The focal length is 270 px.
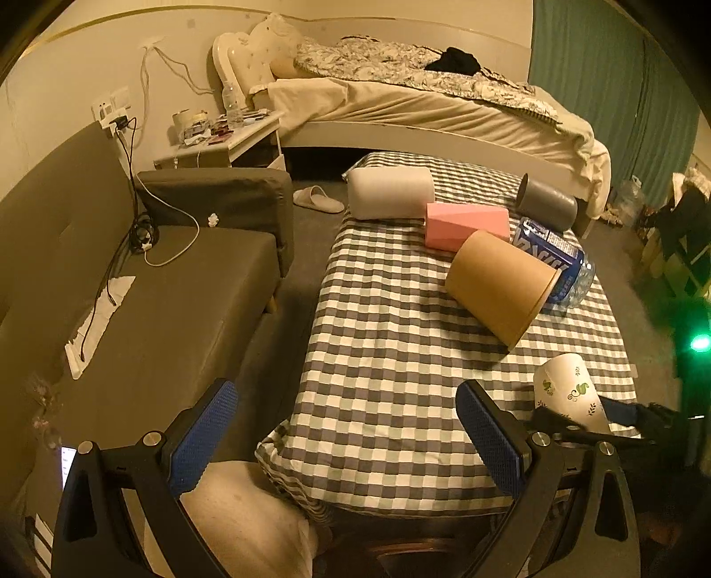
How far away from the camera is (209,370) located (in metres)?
0.46

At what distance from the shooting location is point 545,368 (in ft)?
0.58

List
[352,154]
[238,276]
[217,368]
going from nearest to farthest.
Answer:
[217,368] < [238,276] < [352,154]

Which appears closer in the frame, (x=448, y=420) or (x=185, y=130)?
(x=448, y=420)

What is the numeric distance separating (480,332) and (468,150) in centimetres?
117.7

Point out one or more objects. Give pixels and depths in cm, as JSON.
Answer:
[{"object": "grey cylinder", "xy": [547, 203], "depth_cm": 31.6}, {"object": "grey sofa", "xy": [147, 307], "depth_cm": 52.0}]

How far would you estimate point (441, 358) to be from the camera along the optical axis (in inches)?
8.84

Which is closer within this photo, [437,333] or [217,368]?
[437,333]

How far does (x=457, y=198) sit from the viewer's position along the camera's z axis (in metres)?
0.39

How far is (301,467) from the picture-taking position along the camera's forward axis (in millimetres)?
172

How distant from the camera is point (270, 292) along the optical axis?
748 mm

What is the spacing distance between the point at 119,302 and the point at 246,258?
0.37 m

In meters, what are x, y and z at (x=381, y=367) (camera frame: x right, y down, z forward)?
(0.030, 0.052, 0.221)

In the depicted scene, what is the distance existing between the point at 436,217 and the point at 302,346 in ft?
2.05

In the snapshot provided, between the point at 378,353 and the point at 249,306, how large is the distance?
470 mm

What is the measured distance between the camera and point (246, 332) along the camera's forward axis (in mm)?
626

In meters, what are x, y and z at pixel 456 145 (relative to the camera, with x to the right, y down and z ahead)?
(0.515, -0.736, 1.032)

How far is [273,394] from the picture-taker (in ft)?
2.35
